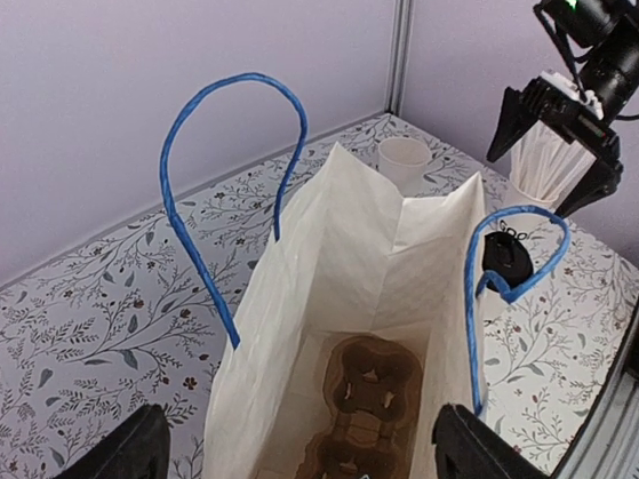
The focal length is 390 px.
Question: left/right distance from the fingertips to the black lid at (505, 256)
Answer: 0.243 meters to the right, roughly.

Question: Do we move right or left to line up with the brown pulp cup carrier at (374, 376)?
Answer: Right, I think.

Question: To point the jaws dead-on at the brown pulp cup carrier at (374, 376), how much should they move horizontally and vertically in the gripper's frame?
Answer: Shift 0.083 meters to the right and 0.246 meters down.

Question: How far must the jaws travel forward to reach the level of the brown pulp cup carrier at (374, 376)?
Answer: Looks like 0.247 meters.

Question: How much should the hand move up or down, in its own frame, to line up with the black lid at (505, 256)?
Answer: The gripper's vertical error to the black lid at (505, 256), expressed in its own frame, is 0.122 meters down.

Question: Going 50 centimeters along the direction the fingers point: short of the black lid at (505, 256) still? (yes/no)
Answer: no

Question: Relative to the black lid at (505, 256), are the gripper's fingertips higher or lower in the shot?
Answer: In the shot, the gripper's fingertips appear lower than the black lid at (505, 256).

